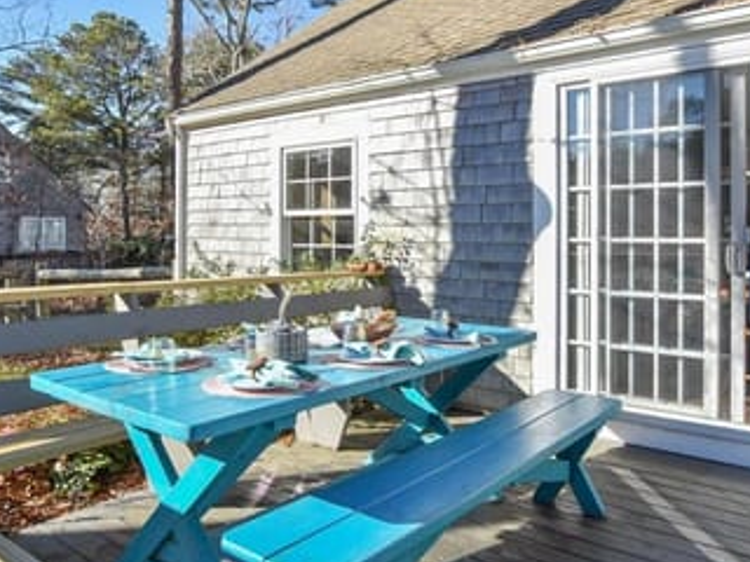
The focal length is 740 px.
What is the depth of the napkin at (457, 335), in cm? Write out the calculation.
Opposite edges: (425, 335), (481, 336)
Actual size ≈ 25.6 cm
Size in the image = √((481 − 425)² + (336 − 335)²) = 56 px
Distance from the camera = focal length × actual size ÷ size in the image = 740 × 25.6 ÷ 56 = 338.3 cm
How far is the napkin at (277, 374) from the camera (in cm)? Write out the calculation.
Opposite edges: (252, 371), (300, 376)
Actual size ≈ 15.9 cm
Size in the image = √((300 − 252)² + (376 − 371)²) = 48 px
Distance from the camera = focal length × actual size ÷ size in the image = 740 × 15.9 ÷ 48 = 245.1 cm
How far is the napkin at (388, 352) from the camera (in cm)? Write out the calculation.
Opposite edges: (343, 351), (422, 352)
Actual size ≈ 30.3 cm
Size in the image = √((422 − 343)² + (352 − 351)²) = 79 px
Distance from the camera = focal length × actual size ÷ size in the image = 740 × 30.3 ÷ 79 = 283.8 cm
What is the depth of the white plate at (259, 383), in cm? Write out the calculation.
Opposite edges: (225, 383), (301, 388)
Actual size ≈ 24.0 cm
Size in the image = √((301 − 225)² + (388 − 383)²) = 76 px
Distance from the camera = focal length × actual size ÷ size in the image = 740 × 24.0 ÷ 76 = 233.7 cm
